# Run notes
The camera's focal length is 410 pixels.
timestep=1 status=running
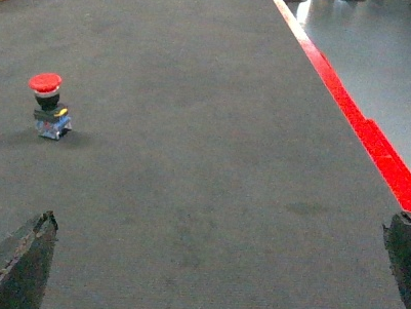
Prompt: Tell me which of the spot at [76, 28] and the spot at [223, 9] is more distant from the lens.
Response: That's the spot at [223, 9].

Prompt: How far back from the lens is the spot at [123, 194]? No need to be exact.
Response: That's 44 cm.

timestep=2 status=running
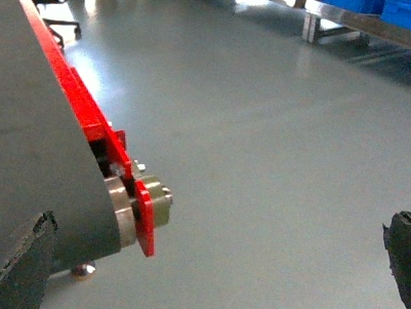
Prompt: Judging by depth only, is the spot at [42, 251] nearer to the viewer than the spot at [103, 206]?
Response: yes

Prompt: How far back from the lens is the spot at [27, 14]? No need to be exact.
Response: Somewhere near 102 cm.

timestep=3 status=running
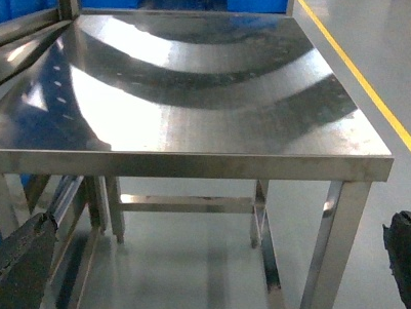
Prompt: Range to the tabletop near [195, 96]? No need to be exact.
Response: The tabletop near [195, 96] sits about 64 cm away.

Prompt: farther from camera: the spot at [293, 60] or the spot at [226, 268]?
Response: Looks like the spot at [226, 268].

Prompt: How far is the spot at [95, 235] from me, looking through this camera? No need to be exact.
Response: Maybe 138 cm.

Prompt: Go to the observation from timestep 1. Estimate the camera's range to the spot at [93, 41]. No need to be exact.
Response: Looks like 84 cm.

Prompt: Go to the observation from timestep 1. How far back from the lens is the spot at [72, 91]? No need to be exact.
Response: Estimated at 64 cm.

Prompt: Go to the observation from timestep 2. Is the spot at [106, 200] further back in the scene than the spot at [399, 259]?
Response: yes

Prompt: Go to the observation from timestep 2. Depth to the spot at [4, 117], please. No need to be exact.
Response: The camera is 58 cm from the spot at [4, 117].

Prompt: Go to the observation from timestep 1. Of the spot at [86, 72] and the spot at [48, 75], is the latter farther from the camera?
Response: no

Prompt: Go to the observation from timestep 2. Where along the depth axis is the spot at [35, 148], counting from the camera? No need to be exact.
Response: Close to 51 cm.

